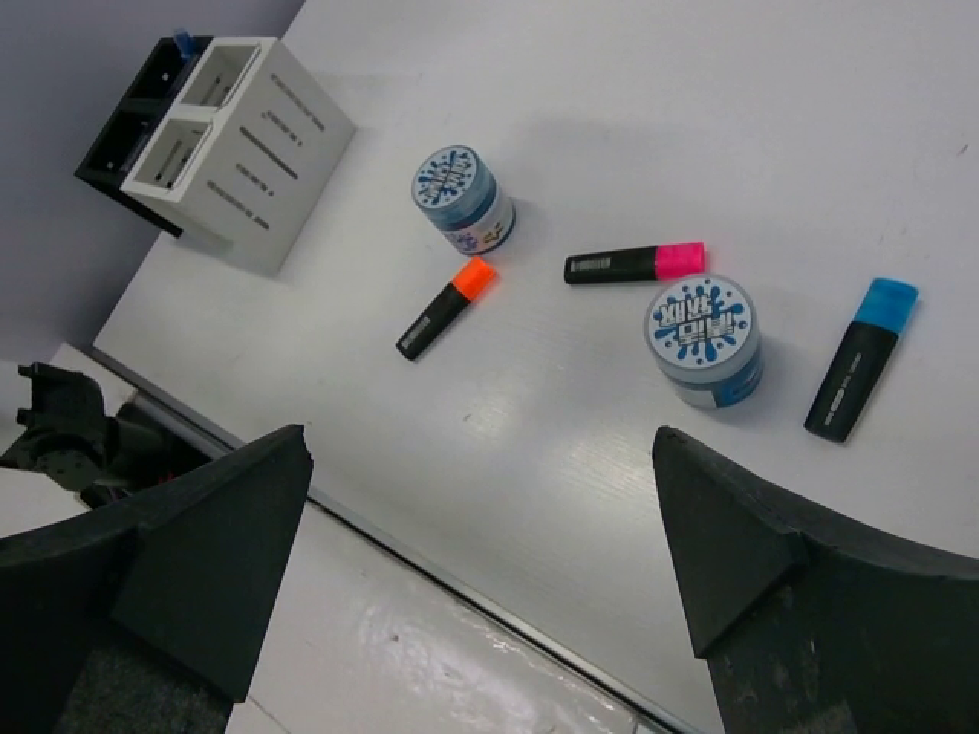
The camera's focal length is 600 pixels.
Question: How far does the hand need to go straight ahead to be even with the pink highlighter at (661, 260) (centimetres)? Tell me briefly.
Answer: 25.3 cm or so.

Question: Tell me which way, left or right, the TCP should go for the orange highlighter at (478, 274). Tell me briefly.
Answer: I'd say left.

Question: how much left or right till im lined up with the pink highlighter at (661, 260)
I need it in centimetres. Tell me briefly.
Answer: Something like 11.8 cm to the right.

